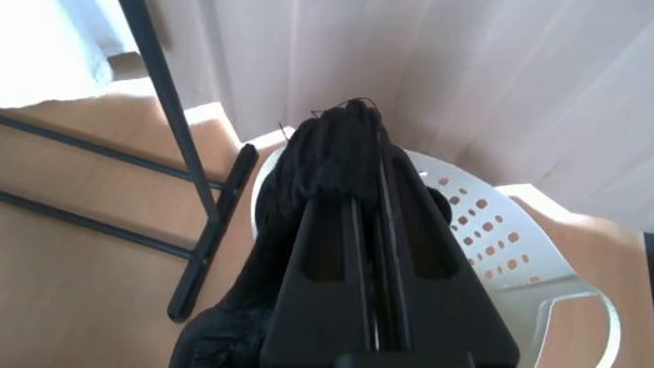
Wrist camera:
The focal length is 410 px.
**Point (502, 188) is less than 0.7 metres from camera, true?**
No.

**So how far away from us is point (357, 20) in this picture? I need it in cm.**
65.7 centimetres.

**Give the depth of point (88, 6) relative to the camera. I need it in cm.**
55.5 centimetres.

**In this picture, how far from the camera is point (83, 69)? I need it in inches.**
22.8 inches.

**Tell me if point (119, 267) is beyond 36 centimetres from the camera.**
Yes.

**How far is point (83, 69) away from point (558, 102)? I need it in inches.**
30.0 inches.

